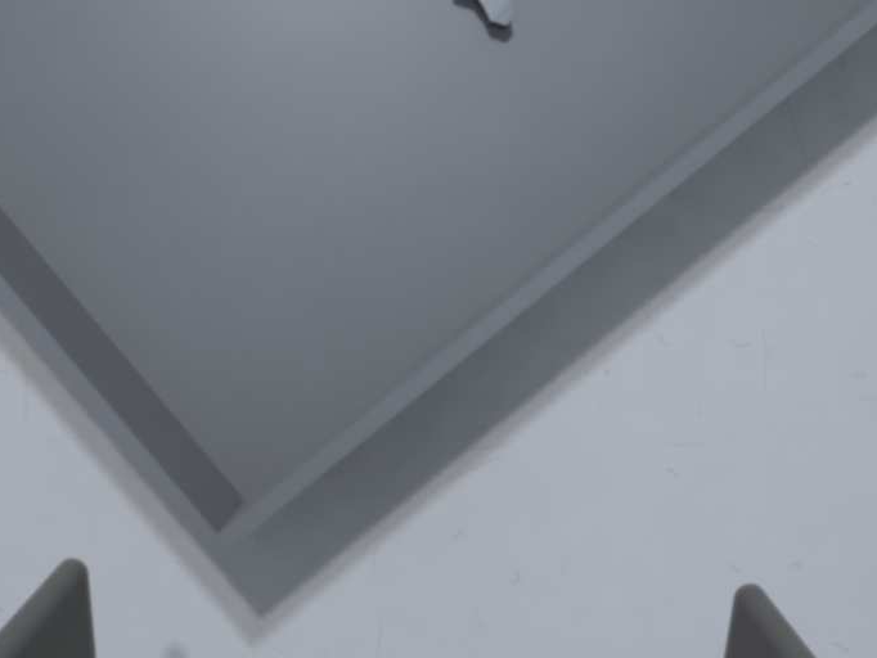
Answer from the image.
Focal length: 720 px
sideways and up-down end effector shift to the surface at (10, 329): Left by 8.3 cm, up by 3.6 cm.
fingers to the surface at (10, 329) forward along the gripper's axis: 4.5 cm.
approach-axis distance from fingertips to the surface at (124, 614): 3.2 cm.
